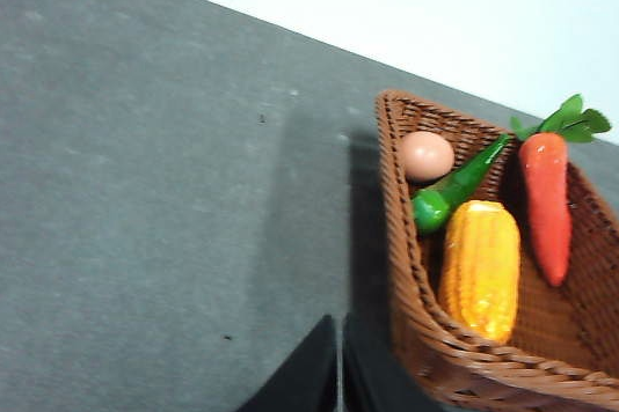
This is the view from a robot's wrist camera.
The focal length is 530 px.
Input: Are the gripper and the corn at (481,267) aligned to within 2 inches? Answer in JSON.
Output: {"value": false}
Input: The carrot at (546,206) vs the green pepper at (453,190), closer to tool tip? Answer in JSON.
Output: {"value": "green pepper"}
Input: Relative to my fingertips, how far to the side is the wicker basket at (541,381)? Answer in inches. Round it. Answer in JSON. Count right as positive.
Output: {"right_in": 3}
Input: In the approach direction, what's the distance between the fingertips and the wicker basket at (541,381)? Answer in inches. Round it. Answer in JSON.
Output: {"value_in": 3}
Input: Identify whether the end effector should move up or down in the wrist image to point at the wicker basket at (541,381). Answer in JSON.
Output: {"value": "down"}
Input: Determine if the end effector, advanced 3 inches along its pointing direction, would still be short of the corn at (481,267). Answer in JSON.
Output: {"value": true}
